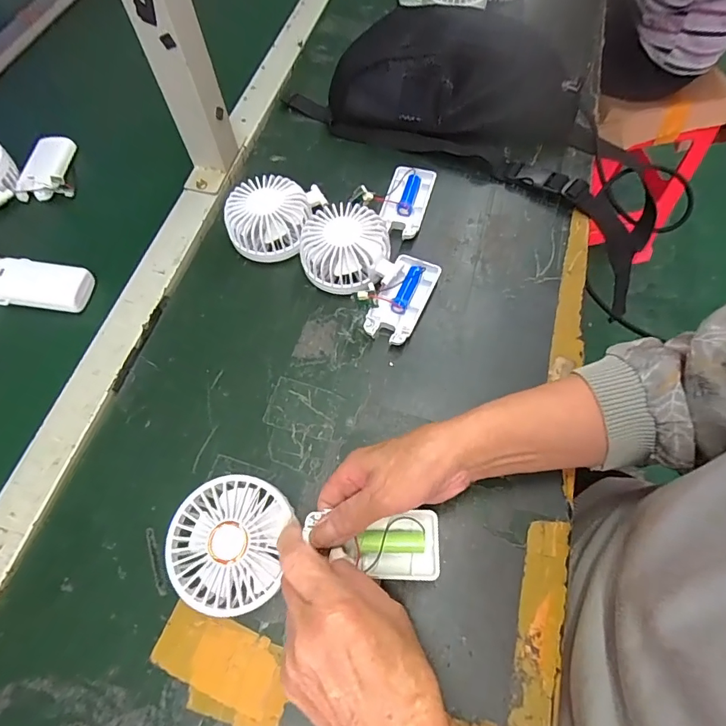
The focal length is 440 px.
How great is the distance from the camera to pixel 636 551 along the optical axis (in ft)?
0.893

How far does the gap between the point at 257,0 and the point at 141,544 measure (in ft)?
3.291

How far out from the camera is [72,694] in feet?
0.979

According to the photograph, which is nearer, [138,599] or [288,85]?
[138,599]

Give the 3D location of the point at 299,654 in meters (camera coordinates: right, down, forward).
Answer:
(-0.033, 0.150, 0.225)

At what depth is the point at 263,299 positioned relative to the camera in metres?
0.437

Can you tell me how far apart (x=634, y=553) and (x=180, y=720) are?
313 millimetres

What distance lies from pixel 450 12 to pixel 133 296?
0.454 m

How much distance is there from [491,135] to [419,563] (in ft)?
1.511

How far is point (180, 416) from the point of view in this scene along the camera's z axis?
0.386 m

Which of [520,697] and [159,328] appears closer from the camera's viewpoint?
[520,697]

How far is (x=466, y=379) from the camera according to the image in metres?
0.388

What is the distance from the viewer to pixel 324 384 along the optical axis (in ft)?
1.296

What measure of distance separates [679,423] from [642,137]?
0.893m

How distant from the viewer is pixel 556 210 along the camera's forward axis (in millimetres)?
465

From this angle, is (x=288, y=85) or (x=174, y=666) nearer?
(x=174, y=666)

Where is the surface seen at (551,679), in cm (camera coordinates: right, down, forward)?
(12.4, 20.9, 29.1)

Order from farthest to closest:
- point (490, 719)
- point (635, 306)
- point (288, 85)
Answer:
1. point (635, 306)
2. point (288, 85)
3. point (490, 719)

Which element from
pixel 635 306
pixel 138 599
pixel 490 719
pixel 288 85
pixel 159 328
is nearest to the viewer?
pixel 490 719

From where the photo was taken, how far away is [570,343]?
15.71 inches

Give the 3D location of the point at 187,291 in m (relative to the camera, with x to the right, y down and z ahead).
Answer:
(-0.175, -0.071, 0.440)

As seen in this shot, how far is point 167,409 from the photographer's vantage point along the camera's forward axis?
1.273 ft

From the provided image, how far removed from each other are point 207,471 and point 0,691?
0.191 meters
